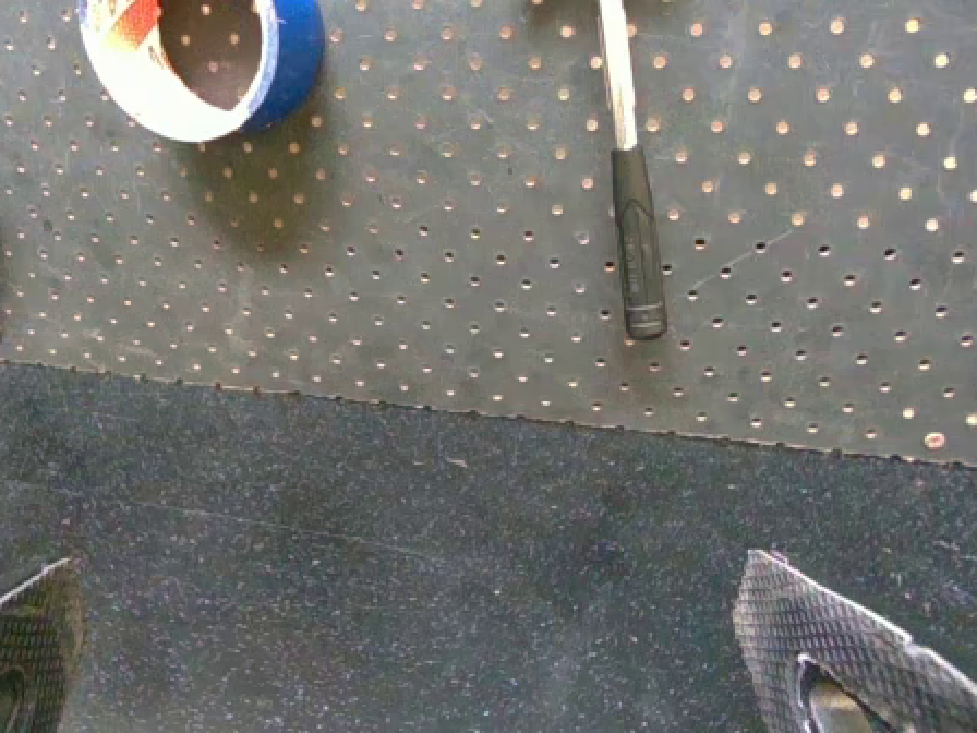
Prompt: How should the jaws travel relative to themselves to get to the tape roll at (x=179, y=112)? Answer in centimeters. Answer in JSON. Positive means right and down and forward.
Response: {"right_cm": -11.2, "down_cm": -1.3, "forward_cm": 26.7}

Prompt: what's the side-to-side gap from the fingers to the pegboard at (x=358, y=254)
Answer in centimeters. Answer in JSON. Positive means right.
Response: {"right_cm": -3.2}

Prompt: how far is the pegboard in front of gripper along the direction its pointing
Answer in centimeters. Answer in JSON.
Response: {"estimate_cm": 27.6}

